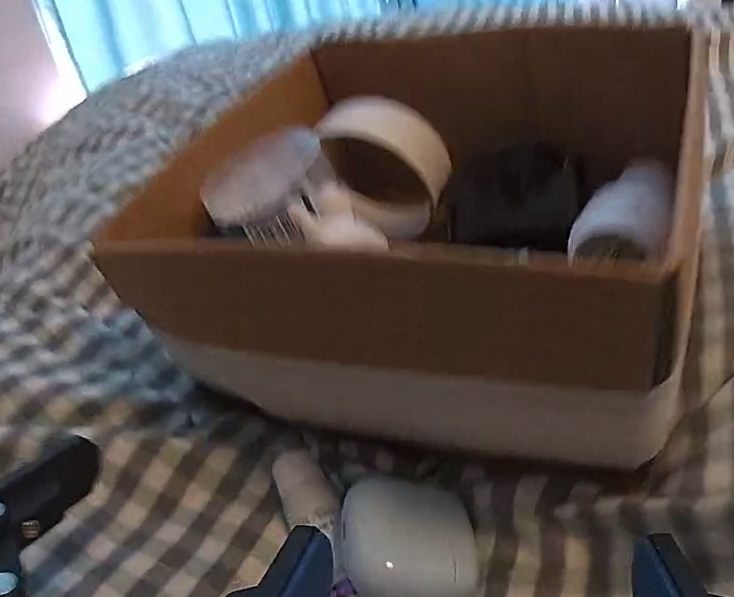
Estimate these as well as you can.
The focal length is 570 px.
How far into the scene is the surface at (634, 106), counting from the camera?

about 25.9 centimeters

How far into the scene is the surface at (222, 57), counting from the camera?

about 67.4 centimeters

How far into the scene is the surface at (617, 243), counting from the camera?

about 20.6 centimeters

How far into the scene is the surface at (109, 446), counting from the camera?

about 22.0 centimeters

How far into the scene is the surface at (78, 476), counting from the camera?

about 15.0 centimeters

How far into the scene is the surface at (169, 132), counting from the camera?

about 47.4 centimeters

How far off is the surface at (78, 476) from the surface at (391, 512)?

about 10.7 centimeters

